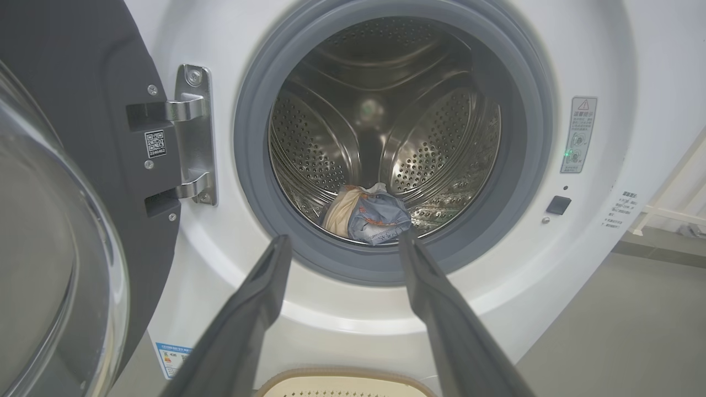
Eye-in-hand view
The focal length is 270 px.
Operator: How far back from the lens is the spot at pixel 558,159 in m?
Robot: Maybe 0.277 m.
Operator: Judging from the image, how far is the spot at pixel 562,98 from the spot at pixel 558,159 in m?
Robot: Roughly 0.064 m in a straight line.
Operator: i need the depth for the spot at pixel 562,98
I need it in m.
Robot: Depth: 0.247 m.
